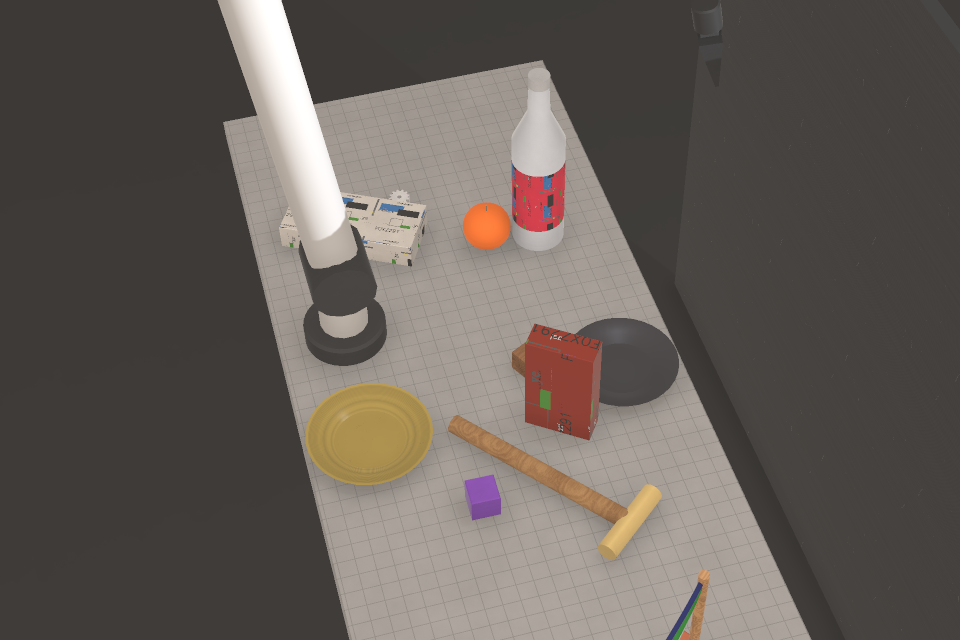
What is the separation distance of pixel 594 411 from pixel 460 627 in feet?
1.13

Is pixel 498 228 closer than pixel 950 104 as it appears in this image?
No

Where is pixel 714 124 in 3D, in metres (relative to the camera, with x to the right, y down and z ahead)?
(0.400, -0.333, 2.701)

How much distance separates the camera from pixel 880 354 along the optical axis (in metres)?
2.22

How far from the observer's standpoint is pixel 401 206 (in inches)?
91.83

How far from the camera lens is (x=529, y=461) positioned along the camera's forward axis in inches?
80.36

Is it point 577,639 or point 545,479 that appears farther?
point 545,479

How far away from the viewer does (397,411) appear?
6.962 ft

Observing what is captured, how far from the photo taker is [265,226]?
2.37m

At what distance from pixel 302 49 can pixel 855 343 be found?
177.6 cm

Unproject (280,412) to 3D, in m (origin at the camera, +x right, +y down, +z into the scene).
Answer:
(-0.371, 0.172, 2.952)

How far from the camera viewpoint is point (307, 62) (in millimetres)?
3616

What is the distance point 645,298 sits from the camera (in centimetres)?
225.6

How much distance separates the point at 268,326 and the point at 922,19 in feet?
5.16

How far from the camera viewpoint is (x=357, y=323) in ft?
7.10

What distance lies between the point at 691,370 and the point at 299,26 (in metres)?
1.33

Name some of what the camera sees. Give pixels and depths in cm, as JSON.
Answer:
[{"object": "hammer", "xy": [567, 486], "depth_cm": 201.6}]

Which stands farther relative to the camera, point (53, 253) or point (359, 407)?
point (53, 253)
